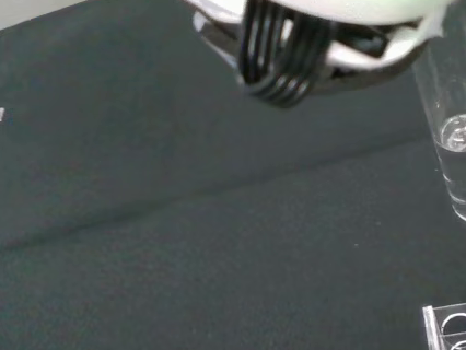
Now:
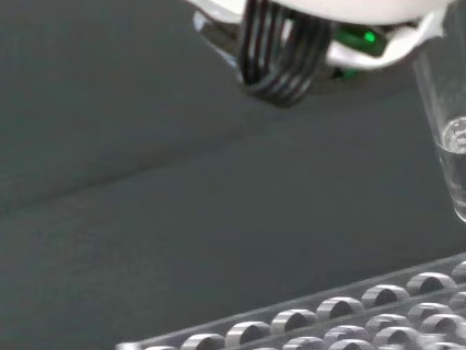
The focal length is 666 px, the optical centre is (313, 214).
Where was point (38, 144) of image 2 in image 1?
[297, 116]
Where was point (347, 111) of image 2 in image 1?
out of view
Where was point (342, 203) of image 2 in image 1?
out of view
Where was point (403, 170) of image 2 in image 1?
out of view
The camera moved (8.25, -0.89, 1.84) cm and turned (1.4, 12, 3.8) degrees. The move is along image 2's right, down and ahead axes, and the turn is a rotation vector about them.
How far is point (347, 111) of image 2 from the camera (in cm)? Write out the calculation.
Match in image 1: out of view, so can't triangulate
Depth ~ 52.0 cm
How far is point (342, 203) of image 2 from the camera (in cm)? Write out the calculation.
Match in image 1: out of view, so can't triangulate
Depth ~ 46.9 cm
